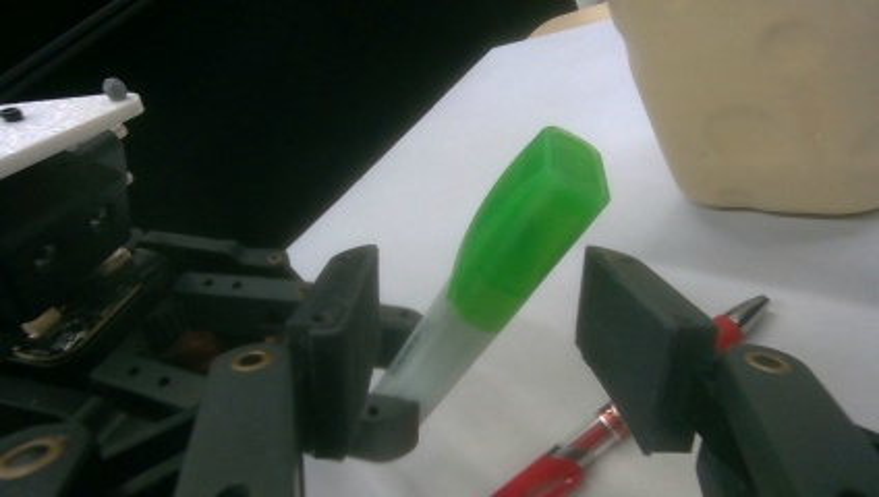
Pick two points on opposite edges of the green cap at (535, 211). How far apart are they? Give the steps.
Actual span ≈ 4.2 cm
Edge pixels: (456, 307), (590, 146)
Span in pixels = √((590 - 456)² + (307 - 146)²) = 209 px
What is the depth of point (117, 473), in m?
0.06
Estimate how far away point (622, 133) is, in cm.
29.0
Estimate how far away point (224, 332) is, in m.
0.16
